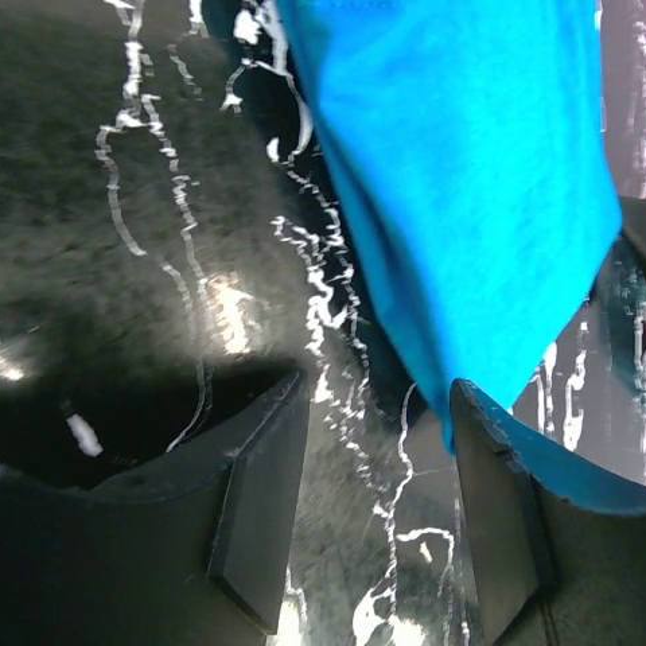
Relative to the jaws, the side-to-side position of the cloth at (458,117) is 0.9 inches to the right.
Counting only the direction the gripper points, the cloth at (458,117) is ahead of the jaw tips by 3.0 inches.
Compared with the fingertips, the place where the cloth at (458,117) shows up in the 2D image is higher.
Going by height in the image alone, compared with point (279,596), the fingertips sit higher.
